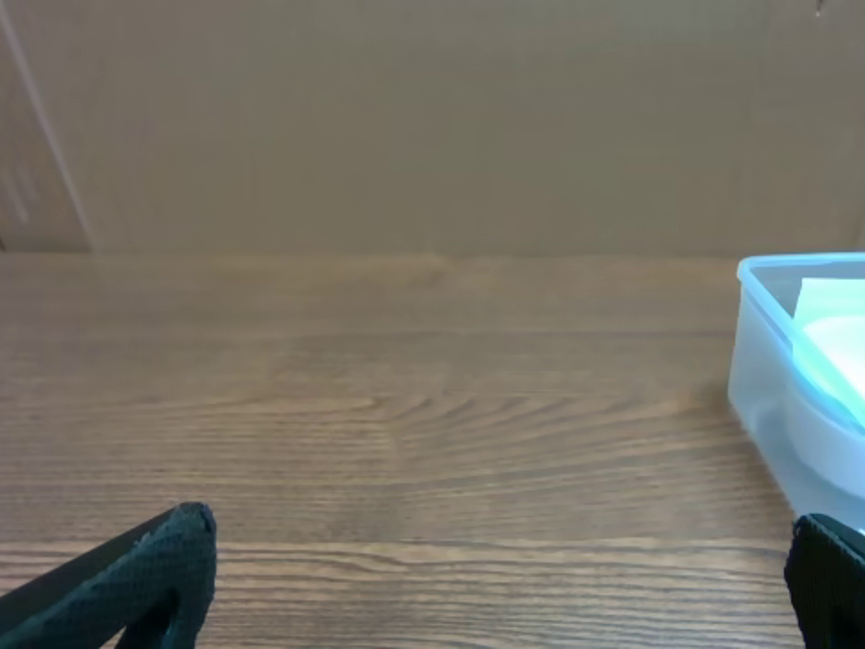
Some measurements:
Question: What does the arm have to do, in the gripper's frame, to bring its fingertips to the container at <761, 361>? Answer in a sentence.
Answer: Move 15.5 centimetres to the right, 10.3 centimetres down and 23.8 centimetres forward.

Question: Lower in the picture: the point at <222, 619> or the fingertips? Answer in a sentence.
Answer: The point at <222, 619> is lower in the picture.

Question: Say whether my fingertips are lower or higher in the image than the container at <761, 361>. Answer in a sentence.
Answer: The fingertips are lower in the image.

